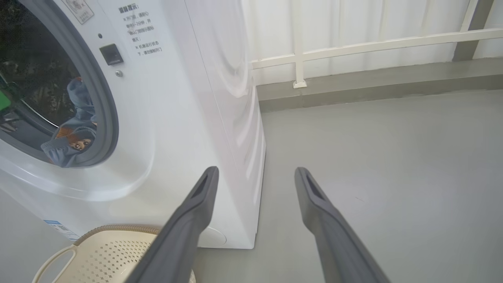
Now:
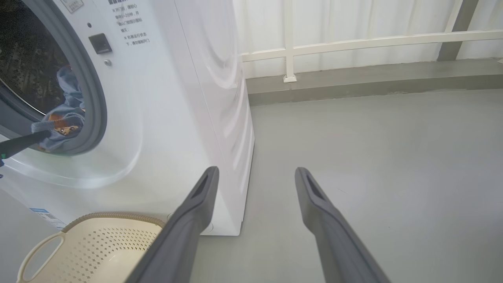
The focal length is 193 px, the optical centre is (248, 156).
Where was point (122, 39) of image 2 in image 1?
[134, 49]
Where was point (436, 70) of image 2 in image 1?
[453, 70]
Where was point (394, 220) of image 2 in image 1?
[419, 231]
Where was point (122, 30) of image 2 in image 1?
[134, 39]
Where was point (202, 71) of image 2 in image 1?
[215, 79]
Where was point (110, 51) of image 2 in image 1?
[121, 61]
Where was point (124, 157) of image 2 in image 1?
[136, 169]
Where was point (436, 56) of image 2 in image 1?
[451, 56]
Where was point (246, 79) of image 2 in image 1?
[257, 86]
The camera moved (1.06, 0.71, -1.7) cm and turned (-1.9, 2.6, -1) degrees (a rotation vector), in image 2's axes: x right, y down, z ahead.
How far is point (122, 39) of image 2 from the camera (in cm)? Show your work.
In image 1: (134, 49)
Lens distortion: small
Without the rotation = (134, 49) rotated by (1.9, -2.6, 1) degrees = (121, 35)
Parallax in y = 35 - 39 = -4 px, too small to triangulate
Estimated depth ≈ 21.4 cm
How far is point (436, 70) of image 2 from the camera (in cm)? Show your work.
In image 1: (453, 70)
Lens distortion: too large to triangulate
Estimated depth ≈ 97.5 cm
